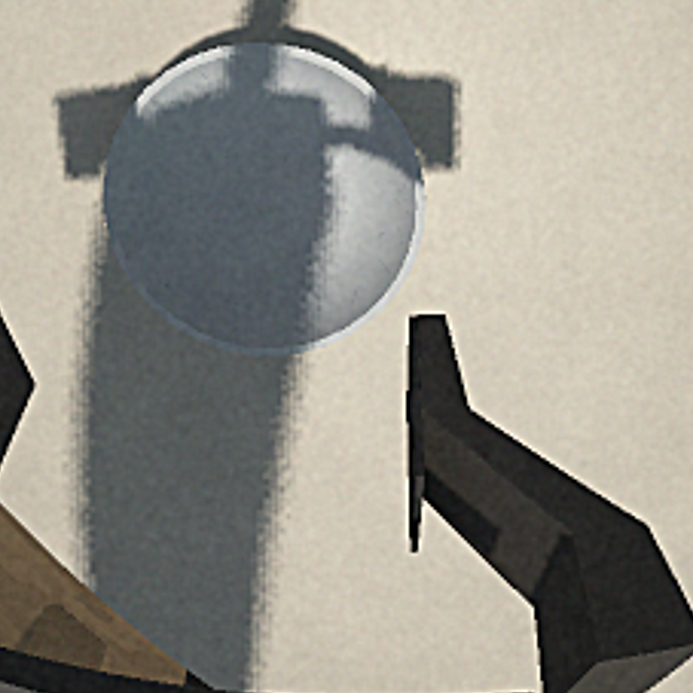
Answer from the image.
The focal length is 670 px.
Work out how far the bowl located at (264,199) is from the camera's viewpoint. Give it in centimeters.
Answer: 22.3 centimeters
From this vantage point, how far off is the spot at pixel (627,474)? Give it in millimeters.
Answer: 291 millimeters
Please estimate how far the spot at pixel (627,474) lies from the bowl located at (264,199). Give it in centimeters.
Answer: 20.4 centimeters
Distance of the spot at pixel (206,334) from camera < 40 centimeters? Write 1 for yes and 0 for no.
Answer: 1
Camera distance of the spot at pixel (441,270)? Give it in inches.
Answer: 9.4 inches
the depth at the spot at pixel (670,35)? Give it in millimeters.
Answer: 198 millimeters
